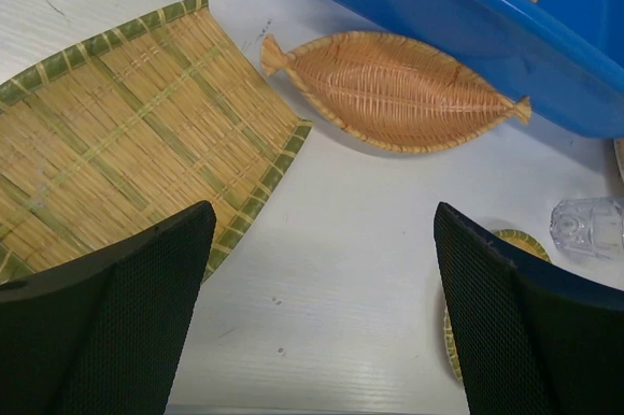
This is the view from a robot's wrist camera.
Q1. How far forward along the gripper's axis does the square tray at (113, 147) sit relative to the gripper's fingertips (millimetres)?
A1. 105

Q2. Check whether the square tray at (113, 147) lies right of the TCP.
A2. Nope.

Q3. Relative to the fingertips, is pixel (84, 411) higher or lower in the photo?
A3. Lower.

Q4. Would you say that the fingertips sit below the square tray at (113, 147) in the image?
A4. Yep.

